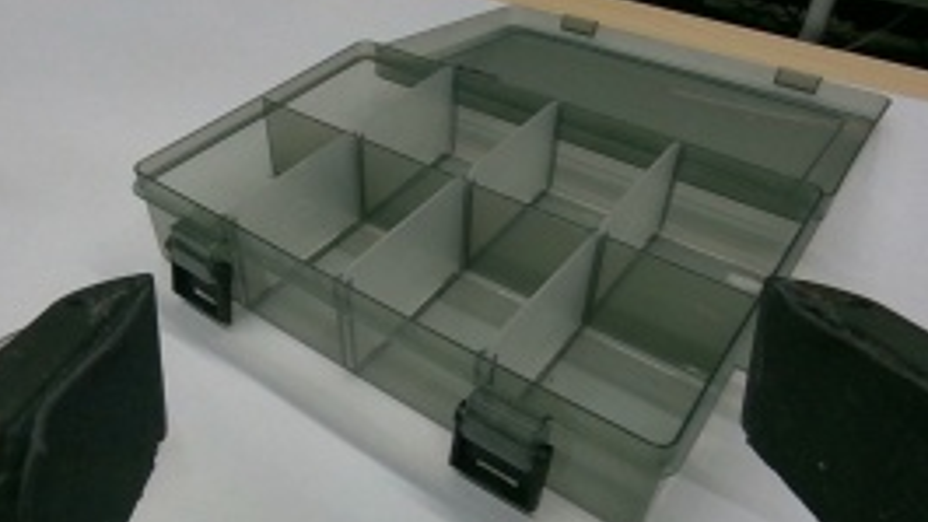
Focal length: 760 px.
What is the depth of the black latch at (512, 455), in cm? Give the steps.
Actual size ≈ 2.6 cm
Endpoints: (456, 429), (548, 472)
Size in pixels = √((548 − 456)² + (472 − 429)²) = 102 px
Depth = focal length × actual size ÷ size in pixels = 760 × 2.6 ÷ 102 = 19.4 cm
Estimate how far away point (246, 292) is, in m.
0.257
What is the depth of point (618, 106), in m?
0.355
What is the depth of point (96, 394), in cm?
7.4
